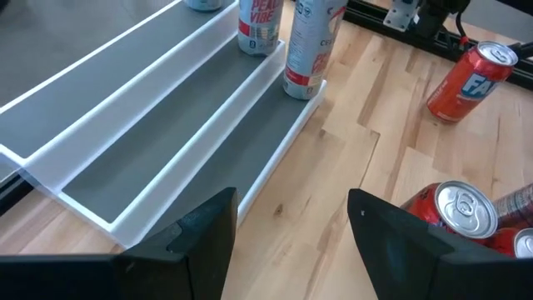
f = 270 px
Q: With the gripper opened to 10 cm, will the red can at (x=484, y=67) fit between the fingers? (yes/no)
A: yes
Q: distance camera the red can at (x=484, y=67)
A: The red can at (x=484, y=67) sits about 36.9 cm away.
